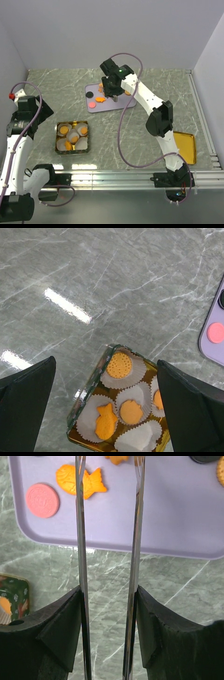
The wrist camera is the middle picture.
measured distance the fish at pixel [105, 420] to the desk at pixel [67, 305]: 21.2 cm
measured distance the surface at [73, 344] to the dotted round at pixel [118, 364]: 8.8 cm
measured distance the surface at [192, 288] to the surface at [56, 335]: 28.9 cm
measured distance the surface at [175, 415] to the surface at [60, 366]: 25.1 cm
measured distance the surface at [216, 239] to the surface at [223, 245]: 2.3 cm
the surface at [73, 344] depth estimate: 32.5 cm
